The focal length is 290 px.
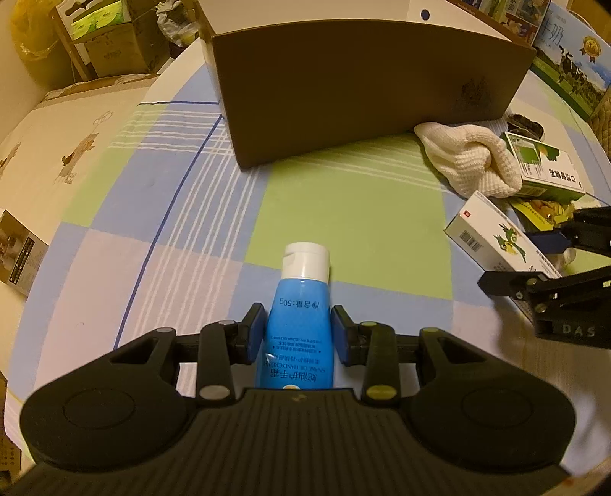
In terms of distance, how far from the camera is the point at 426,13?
306 millimetres

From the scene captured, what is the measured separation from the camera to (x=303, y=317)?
0.140m

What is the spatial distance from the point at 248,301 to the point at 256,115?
126 mm

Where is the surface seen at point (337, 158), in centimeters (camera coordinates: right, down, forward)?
(3.3, -7.2, 23.8)

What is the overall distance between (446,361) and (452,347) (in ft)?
0.051

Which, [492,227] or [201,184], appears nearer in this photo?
[492,227]

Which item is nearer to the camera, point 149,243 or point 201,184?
point 149,243

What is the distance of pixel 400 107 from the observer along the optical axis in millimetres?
222

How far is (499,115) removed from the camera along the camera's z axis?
0.276m

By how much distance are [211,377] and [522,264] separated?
21.2 centimetres

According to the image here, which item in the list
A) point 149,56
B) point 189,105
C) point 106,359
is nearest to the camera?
point 106,359

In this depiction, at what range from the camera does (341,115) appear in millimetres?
210

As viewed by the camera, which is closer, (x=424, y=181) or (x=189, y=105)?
(x=424, y=181)

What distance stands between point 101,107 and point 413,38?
3.434 ft

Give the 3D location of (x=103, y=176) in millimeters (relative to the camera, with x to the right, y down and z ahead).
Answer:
(-195, -65, 231)

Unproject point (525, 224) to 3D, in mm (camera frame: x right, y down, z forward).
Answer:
(217, -16, 209)

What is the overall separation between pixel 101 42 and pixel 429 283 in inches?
49.56

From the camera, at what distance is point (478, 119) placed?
0.894ft

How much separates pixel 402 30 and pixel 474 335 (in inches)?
8.55

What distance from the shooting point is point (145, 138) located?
0.834 feet

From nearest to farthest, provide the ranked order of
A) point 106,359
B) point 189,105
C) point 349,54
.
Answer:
point 106,359 → point 349,54 → point 189,105

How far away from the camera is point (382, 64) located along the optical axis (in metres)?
0.173

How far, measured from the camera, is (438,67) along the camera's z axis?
0.609 ft
